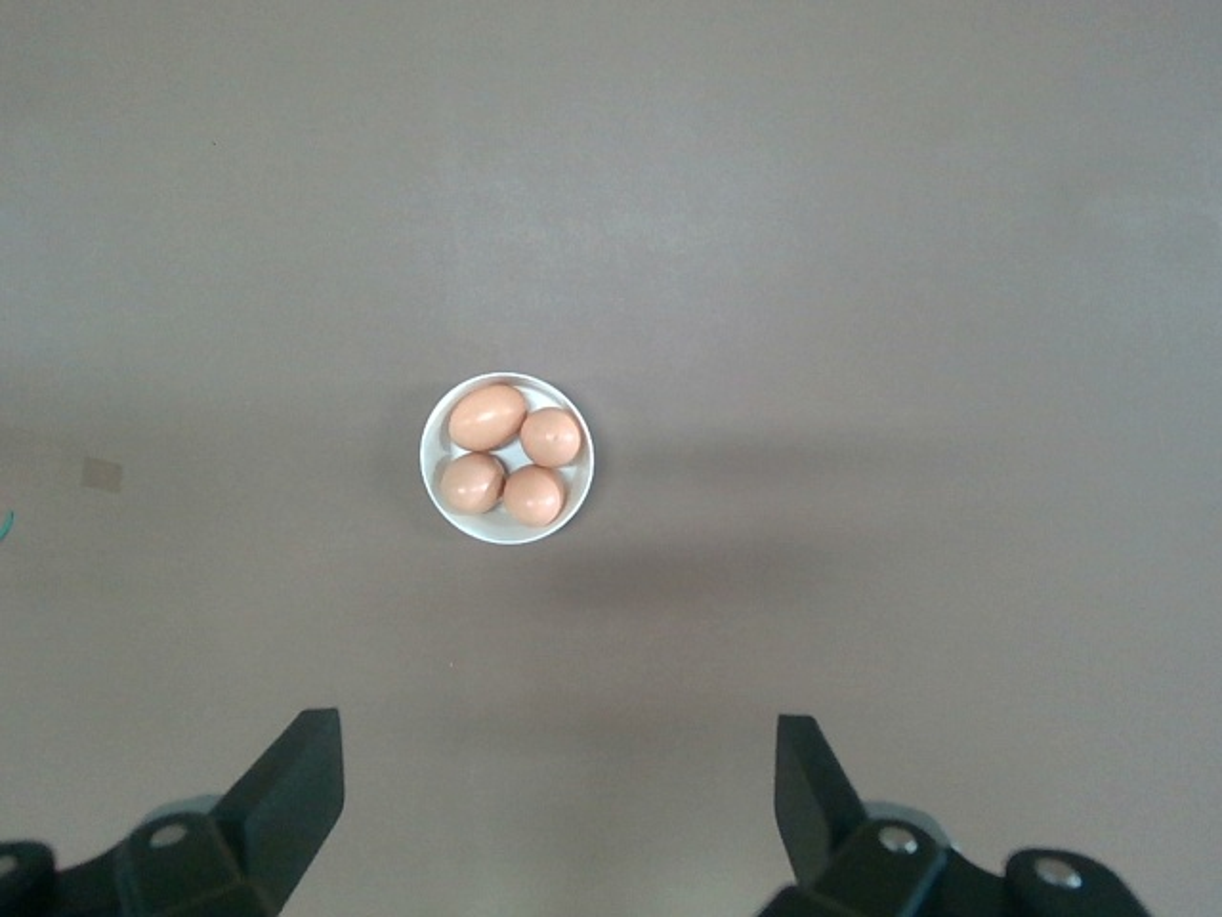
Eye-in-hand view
What's the actual width across the egg at column 489, row 415? [cm] Digits only. -> 5.1
From this vantage point, how far off is the bowl at column 493, row 526? [cm] Digits only. -> 52.0
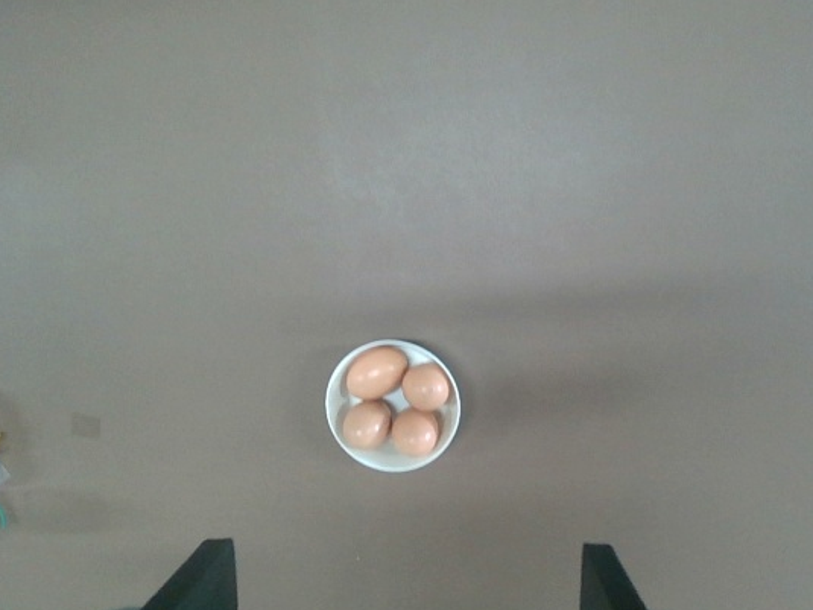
From this vantage point, how far off is the bowl at column 386, row 460? [cm] Digits only. -> 53.0
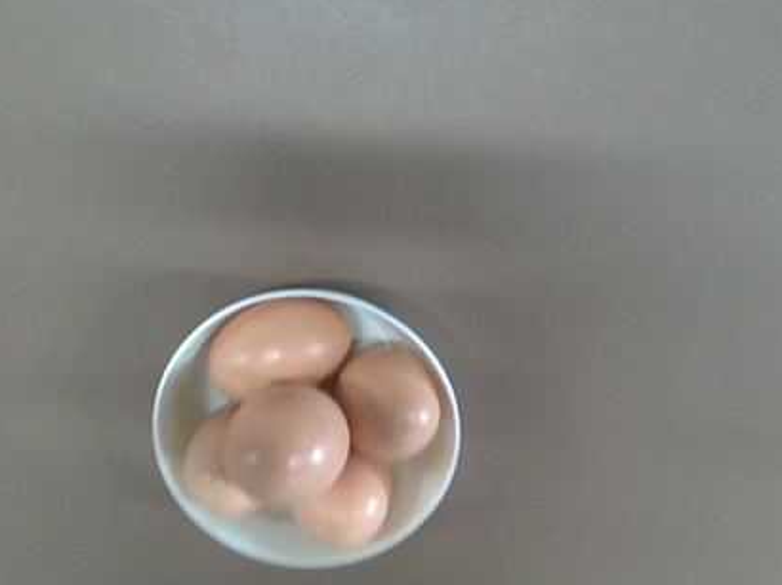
From this vantage point, how far off is the egg at column 292, row 340? [cm] Digits only. -> 28.2
